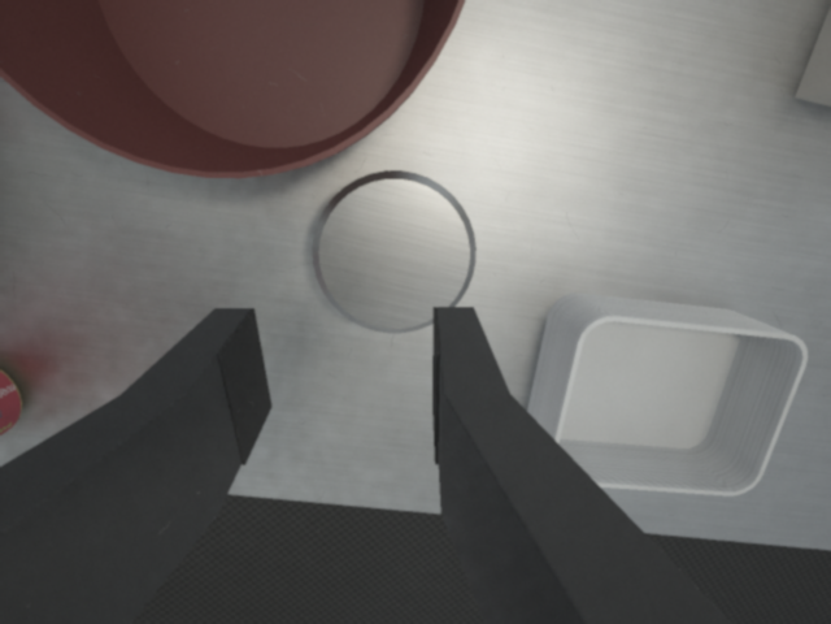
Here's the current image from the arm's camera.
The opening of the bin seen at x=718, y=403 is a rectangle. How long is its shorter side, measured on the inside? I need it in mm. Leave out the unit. 98
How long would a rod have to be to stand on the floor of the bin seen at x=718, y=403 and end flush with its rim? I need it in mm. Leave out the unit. 45
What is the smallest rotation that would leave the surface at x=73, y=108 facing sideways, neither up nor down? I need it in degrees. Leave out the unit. 4
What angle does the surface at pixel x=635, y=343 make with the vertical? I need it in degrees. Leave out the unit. 90
